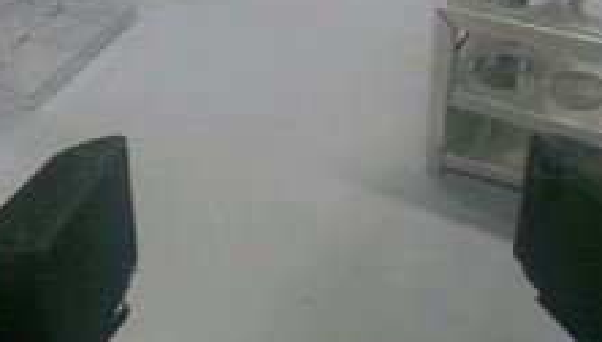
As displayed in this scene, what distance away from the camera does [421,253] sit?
0.202m

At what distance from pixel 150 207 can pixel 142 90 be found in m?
0.072

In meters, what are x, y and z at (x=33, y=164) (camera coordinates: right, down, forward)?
(-0.115, -0.003, 0.250)

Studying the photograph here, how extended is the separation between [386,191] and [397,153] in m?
0.020

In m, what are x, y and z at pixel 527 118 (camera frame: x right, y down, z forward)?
(0.069, -0.016, 0.182)

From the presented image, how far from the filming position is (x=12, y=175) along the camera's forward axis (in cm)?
24.6

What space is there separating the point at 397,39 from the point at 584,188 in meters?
0.208

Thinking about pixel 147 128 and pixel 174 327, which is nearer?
pixel 174 327

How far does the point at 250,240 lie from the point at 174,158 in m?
0.055

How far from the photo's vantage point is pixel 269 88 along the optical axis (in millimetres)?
266

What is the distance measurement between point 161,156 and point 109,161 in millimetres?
161

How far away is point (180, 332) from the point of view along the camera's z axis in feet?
0.626

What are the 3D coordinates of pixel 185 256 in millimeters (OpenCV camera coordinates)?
(-42, 31, 211)

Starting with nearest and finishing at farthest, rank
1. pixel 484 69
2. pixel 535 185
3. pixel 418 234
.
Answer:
pixel 535 185 < pixel 484 69 < pixel 418 234

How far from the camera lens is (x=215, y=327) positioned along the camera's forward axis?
191 mm

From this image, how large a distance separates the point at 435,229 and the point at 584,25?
8.2 centimetres

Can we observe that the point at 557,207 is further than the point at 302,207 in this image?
No

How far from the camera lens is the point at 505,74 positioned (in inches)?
7.22

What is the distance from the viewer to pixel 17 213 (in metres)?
0.074

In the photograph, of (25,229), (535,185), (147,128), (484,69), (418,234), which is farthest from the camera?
(147,128)

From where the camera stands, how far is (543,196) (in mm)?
91

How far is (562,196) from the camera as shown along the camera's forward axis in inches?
3.44

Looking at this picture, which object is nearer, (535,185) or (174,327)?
(535,185)
